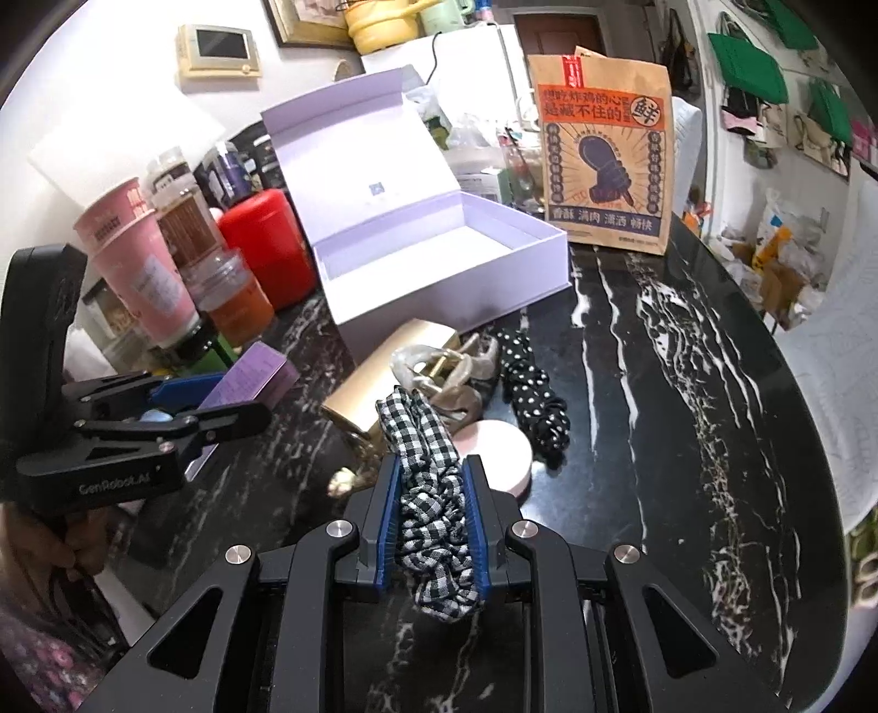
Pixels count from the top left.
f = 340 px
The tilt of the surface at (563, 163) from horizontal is 87 deg.
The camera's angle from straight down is 49 deg.
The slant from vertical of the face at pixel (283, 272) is 1 deg.
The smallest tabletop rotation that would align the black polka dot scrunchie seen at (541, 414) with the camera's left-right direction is 82 deg.
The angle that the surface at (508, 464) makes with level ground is 1 deg.
